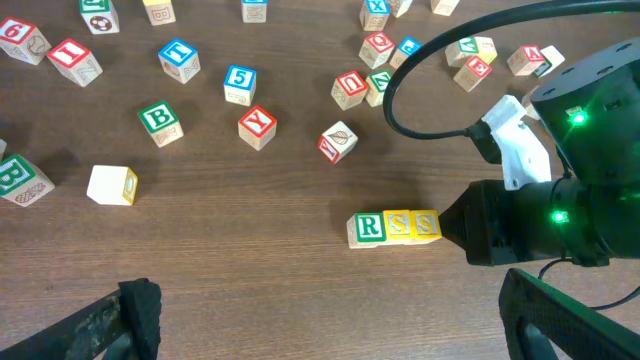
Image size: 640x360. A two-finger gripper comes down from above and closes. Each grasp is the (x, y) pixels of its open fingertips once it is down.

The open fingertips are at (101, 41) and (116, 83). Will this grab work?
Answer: No

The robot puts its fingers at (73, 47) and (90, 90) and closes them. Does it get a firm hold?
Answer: Yes

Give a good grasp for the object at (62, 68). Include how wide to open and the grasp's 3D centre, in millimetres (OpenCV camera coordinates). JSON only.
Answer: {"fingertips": [[59, 85], [99, 54]], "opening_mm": 55, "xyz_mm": [-267, -123, 356]}

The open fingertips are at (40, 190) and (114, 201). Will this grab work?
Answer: No

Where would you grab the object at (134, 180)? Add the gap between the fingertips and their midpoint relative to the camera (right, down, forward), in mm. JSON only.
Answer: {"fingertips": [[82, 207], [153, 175]], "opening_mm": 67, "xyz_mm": [-196, 10, 315]}

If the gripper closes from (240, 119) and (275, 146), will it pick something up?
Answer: Yes

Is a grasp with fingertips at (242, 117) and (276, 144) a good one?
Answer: Yes

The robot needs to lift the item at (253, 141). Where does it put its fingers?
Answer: [[234, 115], [280, 150]]

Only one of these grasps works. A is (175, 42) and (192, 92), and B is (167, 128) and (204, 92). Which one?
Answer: A

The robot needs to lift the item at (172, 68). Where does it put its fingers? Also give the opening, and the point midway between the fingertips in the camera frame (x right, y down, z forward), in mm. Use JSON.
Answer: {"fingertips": [[171, 88], [205, 55]], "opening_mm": 60, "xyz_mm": [-154, -129, 381]}

